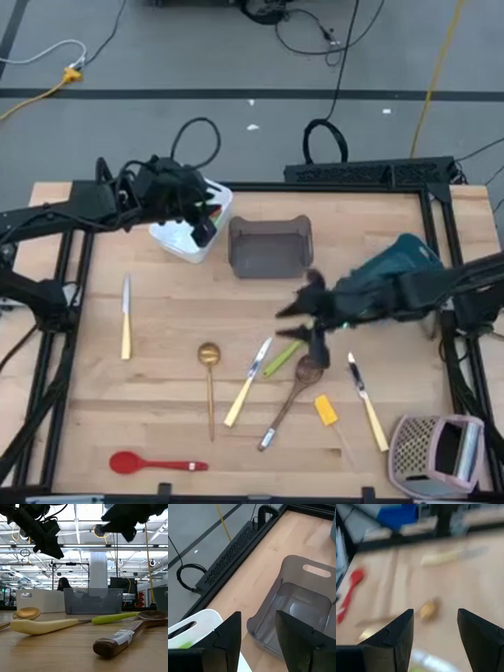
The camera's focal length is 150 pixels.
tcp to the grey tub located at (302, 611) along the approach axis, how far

0.201 meters

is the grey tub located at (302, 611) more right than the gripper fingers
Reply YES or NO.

YES

